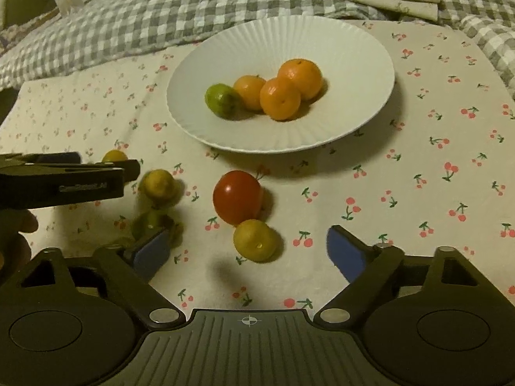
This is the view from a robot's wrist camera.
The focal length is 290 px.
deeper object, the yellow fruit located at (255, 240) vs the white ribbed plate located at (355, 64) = The white ribbed plate.
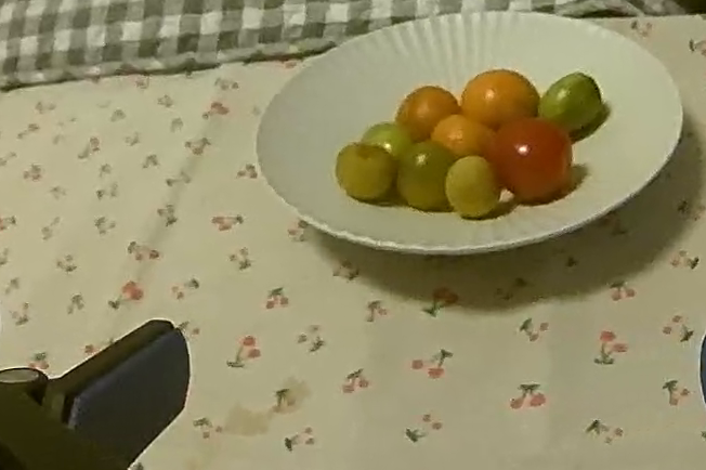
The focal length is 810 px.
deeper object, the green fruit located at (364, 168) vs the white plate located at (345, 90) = The white plate.
